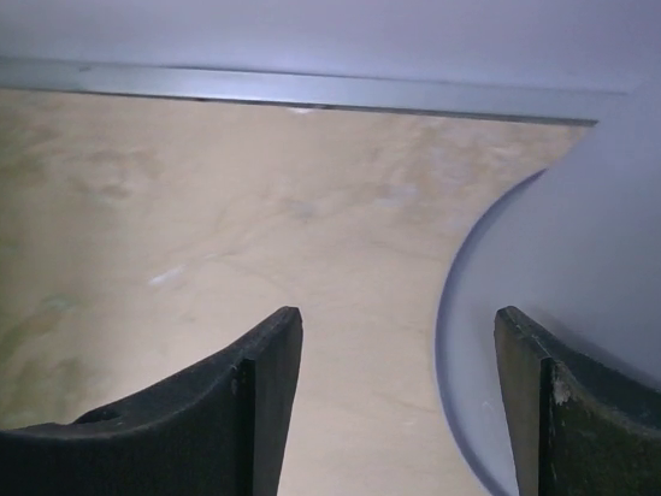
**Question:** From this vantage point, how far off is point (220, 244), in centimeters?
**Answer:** Its depth is about 33.7 cm.

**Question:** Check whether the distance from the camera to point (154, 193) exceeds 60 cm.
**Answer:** no

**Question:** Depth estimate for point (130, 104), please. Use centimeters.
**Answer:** It's 36.5 cm away.

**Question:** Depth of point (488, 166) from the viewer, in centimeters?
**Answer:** 32.8 cm from the camera.

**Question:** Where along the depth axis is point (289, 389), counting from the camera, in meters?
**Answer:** The depth is 0.133 m.

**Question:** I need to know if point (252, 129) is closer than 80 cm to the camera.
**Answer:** yes

